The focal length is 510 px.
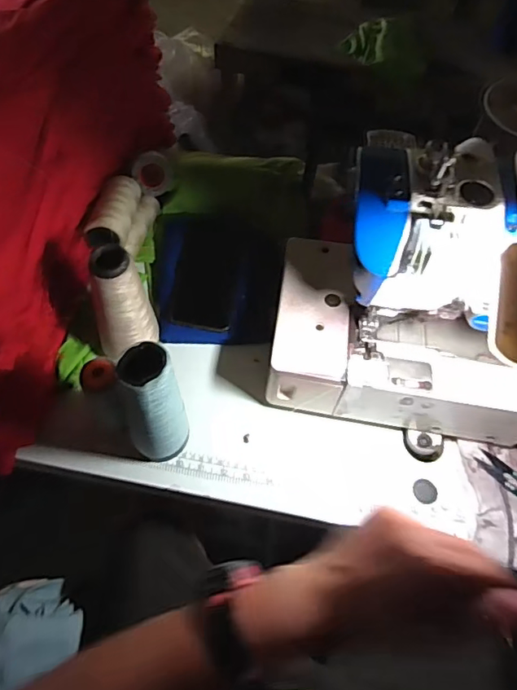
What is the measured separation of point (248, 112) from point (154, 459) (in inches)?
67.11

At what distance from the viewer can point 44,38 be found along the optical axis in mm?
484

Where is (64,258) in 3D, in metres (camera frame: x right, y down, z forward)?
(-0.240, -0.108, 0.604)

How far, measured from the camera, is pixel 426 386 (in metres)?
0.533

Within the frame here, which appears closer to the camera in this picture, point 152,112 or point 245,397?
point 245,397

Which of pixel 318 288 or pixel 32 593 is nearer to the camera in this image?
pixel 318 288

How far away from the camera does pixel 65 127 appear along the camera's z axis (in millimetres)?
542

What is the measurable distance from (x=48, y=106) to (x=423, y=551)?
0.526 meters

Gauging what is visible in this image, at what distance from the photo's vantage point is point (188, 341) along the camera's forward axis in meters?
0.642

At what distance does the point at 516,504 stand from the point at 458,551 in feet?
1.011

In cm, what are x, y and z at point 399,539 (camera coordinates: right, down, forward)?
(8.1, 11.2, 33.1)

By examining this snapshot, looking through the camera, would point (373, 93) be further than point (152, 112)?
Yes

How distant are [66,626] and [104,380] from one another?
330mm

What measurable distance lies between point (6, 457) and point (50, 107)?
1.276 ft

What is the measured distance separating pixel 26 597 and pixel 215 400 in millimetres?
355

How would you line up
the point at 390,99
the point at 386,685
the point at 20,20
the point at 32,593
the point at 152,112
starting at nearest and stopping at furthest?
the point at 20,20
the point at 386,685
the point at 32,593
the point at 152,112
the point at 390,99

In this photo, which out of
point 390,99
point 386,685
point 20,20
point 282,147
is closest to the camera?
point 20,20

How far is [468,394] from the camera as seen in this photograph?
53.3 cm

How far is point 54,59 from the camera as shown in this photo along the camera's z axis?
504 mm

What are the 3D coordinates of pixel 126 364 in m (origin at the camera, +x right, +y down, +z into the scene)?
(-0.118, 0.015, 0.450)

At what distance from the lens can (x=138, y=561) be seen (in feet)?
2.033

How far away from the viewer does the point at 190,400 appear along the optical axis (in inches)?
24.49

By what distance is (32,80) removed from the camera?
47.8 centimetres
